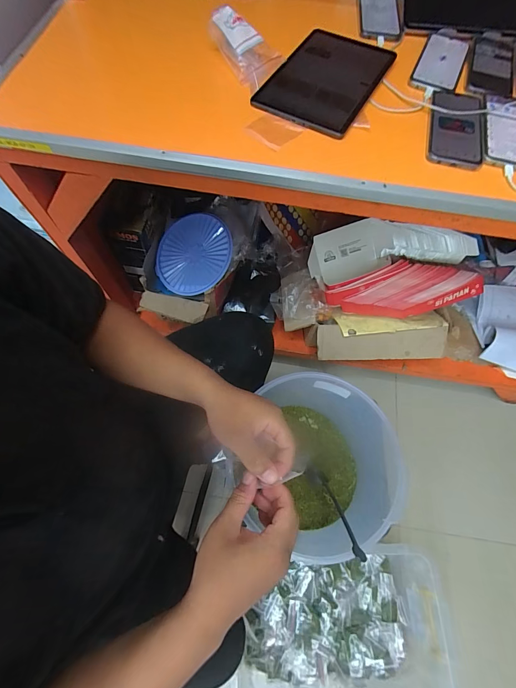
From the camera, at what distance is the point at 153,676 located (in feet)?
0.91

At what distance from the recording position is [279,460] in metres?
0.36

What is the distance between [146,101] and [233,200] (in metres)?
0.33

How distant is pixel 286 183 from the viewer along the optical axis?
0.46 metres

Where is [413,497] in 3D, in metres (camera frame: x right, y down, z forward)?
(0.607, 0.603, 1.235)

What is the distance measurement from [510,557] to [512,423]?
49.4cm

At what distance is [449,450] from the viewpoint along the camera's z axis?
1.30 m

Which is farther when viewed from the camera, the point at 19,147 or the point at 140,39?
the point at 140,39

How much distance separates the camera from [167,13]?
0.70m

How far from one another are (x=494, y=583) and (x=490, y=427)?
0.54 m

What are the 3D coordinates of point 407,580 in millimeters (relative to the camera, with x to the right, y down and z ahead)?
(436, 690, 920)

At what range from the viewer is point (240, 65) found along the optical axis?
1.757 ft

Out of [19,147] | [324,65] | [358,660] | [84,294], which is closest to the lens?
[84,294]

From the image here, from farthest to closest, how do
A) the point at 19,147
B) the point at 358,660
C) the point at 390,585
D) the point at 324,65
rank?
the point at 390,585
the point at 358,660
the point at 324,65
the point at 19,147

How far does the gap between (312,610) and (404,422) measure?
2.436 feet

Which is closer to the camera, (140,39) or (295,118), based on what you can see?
(295,118)

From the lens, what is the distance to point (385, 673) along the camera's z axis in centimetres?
82.2

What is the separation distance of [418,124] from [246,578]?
2.213 feet

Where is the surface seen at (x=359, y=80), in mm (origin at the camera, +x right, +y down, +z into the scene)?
(173, -450, 539)

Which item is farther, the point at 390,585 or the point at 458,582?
the point at 458,582

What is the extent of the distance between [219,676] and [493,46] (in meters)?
1.36

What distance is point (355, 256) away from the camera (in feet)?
3.28

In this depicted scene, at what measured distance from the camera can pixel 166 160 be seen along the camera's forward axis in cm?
46.1
